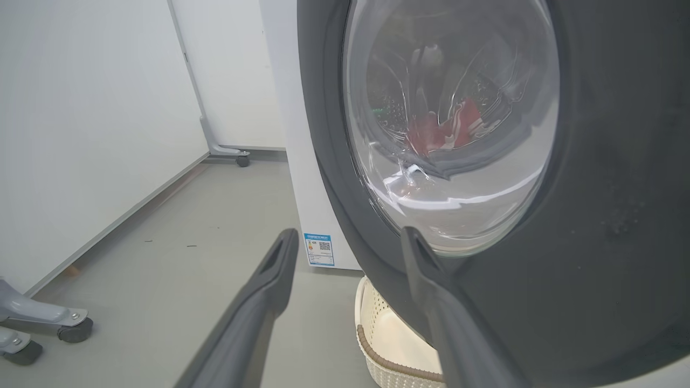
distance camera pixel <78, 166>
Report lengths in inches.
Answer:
26.2
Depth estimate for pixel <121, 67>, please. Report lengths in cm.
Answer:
74.1
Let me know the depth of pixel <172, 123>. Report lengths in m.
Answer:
0.944
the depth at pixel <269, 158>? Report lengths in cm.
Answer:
110.7
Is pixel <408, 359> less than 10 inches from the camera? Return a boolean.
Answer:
False
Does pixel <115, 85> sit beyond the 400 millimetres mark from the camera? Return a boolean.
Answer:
True
